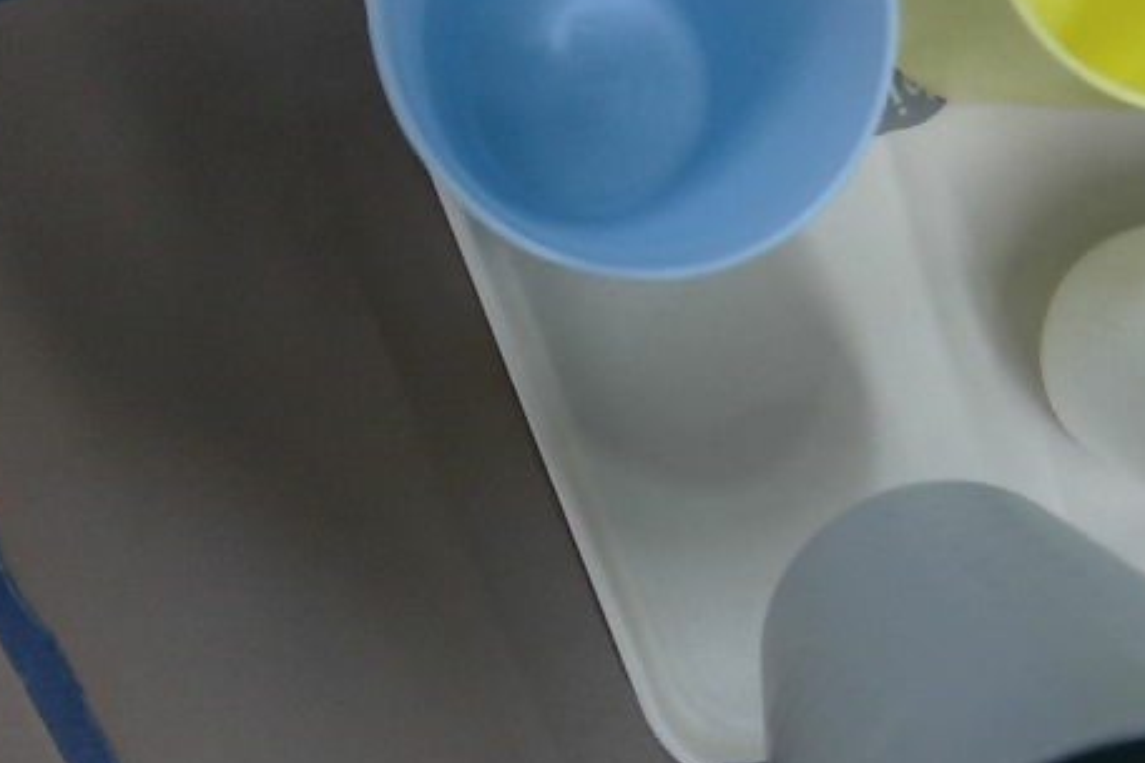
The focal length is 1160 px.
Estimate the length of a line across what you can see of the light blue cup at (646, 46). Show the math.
Physical span ≈ 7.3 cm
Edges: (372, 46), (895, 46)
Span in the image = 895 − 372 = 523 px
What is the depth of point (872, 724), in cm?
12.9
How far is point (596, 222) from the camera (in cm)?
23.7
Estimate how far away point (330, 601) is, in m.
0.25
